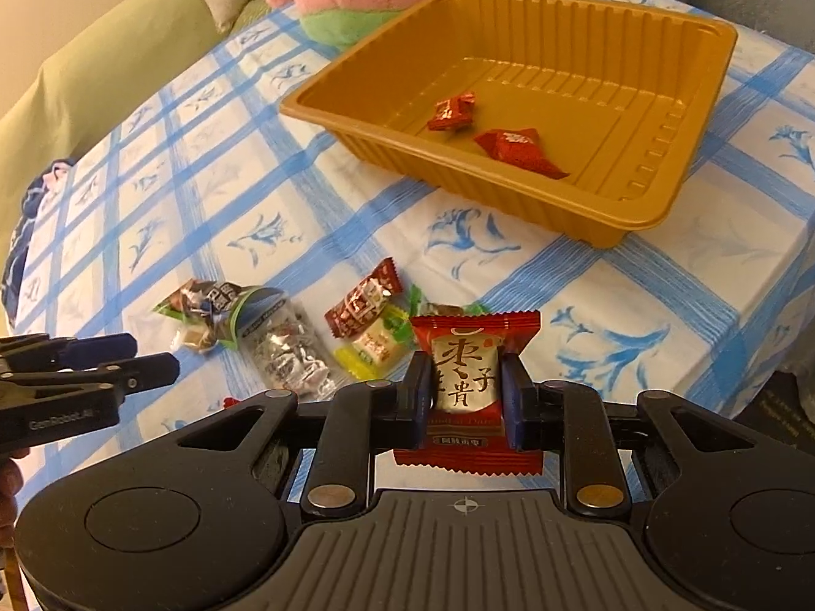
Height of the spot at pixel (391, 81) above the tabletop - 0.027 m
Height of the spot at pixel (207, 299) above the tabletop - 0.028 m
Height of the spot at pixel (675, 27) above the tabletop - 0.057 m
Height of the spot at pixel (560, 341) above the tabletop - 0.000 m
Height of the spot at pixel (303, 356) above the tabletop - 0.018 m
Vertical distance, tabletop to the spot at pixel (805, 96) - 0.000 m
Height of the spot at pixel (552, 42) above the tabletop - 0.025 m
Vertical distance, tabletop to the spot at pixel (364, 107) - 0.024 m
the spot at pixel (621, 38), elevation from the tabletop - 0.039 m
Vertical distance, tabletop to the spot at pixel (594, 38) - 0.034 m
